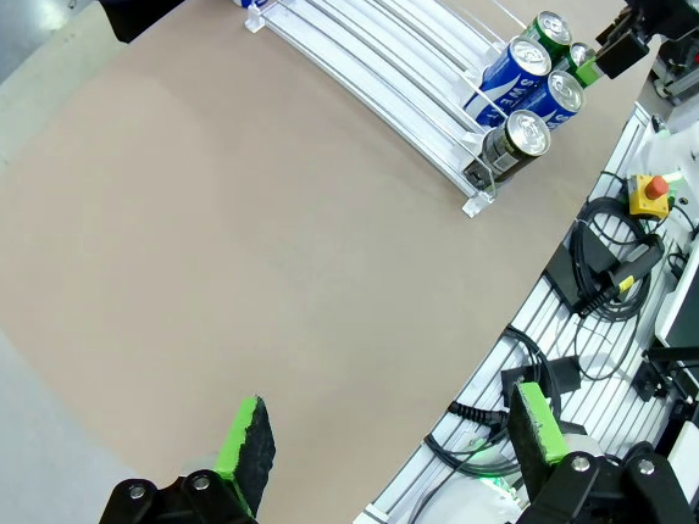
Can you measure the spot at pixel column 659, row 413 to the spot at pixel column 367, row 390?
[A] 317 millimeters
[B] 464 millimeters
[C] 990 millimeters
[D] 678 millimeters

D

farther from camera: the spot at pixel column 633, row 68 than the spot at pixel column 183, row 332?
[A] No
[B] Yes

B

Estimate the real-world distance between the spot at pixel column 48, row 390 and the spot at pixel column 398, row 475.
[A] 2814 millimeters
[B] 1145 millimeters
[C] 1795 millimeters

B

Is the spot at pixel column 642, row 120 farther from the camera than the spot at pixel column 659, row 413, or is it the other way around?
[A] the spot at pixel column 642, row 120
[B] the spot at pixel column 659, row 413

A

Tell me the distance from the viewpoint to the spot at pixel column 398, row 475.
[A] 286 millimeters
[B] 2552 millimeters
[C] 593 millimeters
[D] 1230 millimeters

C

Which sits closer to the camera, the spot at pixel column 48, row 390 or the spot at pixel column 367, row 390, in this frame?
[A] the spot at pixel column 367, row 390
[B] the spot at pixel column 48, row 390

A

